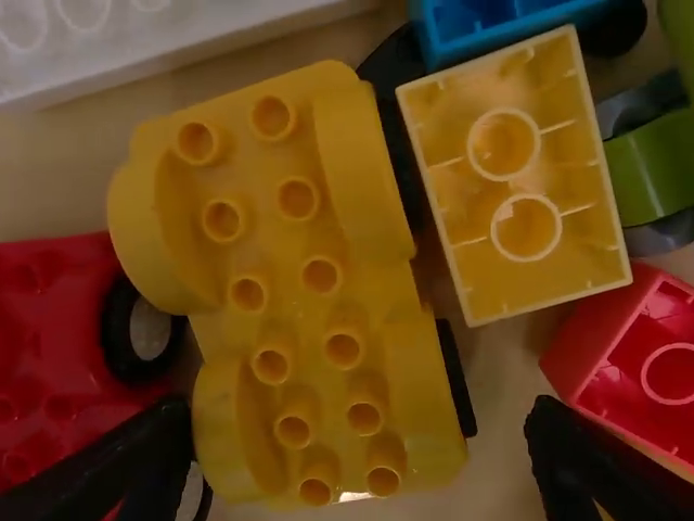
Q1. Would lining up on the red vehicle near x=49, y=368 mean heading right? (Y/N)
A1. N

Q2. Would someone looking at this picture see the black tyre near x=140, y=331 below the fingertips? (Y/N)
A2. N

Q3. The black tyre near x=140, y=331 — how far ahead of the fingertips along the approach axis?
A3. ~14 mm

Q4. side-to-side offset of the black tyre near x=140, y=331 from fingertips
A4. left 53 mm

